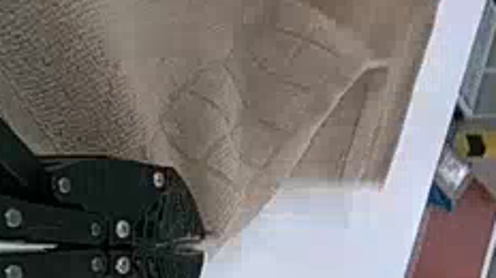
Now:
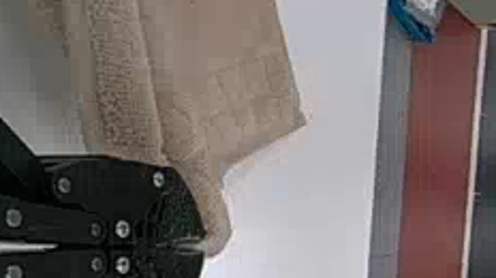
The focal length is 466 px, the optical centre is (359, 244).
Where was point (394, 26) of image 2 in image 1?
hidden
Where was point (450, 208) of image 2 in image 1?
out of view
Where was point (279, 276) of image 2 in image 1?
out of view
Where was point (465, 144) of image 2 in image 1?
out of view
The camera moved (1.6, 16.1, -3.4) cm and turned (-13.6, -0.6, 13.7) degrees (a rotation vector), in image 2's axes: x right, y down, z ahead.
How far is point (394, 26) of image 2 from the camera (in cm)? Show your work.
Same point in image 1: hidden, so can't triangulate
Estimated depth ≈ 203.3 cm
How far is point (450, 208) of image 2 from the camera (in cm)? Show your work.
Same point in image 1: out of view, so can't triangulate
Estimated depth ≈ 273.9 cm
